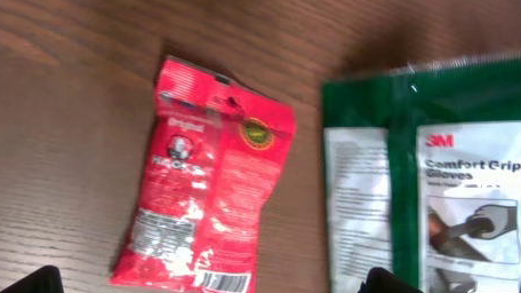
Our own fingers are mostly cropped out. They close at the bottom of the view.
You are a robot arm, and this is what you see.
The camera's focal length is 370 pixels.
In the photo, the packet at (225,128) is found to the right of the gripper.
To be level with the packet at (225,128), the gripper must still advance 17.6 cm.
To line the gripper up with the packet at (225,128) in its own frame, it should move 1.2 cm to the right and 2.7 cm down.
